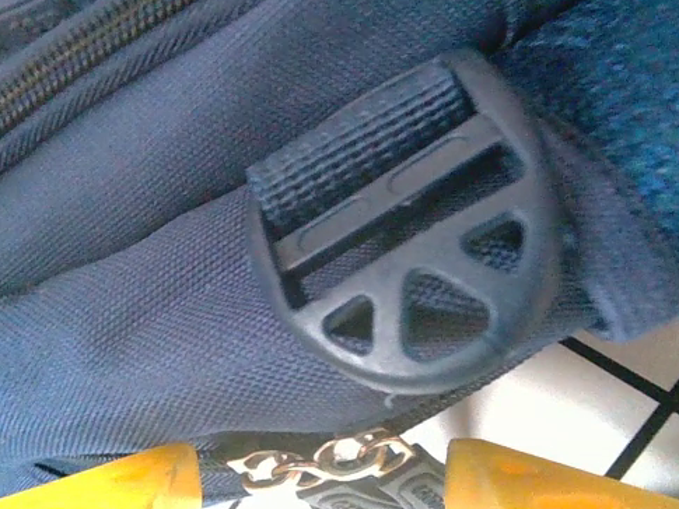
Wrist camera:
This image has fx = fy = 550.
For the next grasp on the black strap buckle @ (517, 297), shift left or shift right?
Right.

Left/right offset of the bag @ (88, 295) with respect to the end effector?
Left by 1.4 inches.

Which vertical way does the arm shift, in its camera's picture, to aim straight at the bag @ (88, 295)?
Up.

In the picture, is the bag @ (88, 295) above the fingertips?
Yes.

